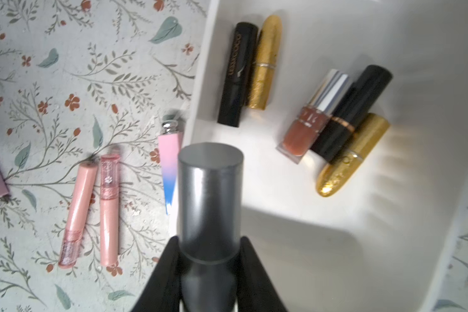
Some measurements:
In a photo editor, should I drag the gold lipstick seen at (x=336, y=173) right or left to bring it horizontally closer to the peach gloss tube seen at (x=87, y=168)?
A) right
B) left
B) left

In 'from the camera, the peach gloss tube is on the ___ of the gold lipstick', which option is correct, right or left?
A) right
B) left
B) left

